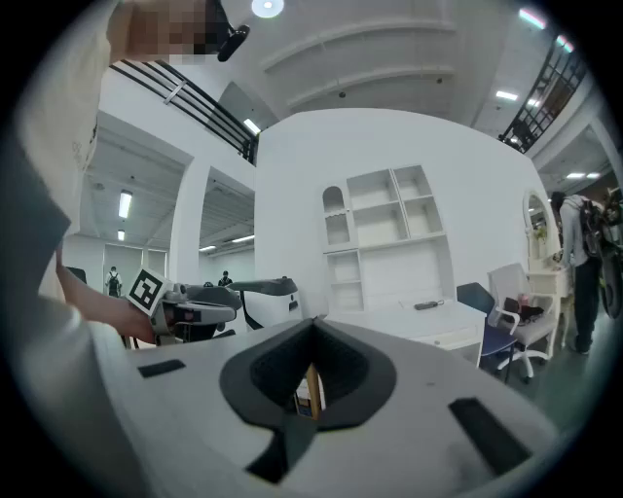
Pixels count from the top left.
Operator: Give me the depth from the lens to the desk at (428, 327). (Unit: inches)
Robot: 23.0
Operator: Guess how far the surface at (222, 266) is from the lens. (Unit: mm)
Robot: 5702
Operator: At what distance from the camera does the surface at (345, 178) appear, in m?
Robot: 1.251
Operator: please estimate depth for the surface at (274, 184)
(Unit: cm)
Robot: 193.8
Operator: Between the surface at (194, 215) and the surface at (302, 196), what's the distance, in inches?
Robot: 47.0
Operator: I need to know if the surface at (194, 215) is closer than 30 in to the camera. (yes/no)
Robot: no
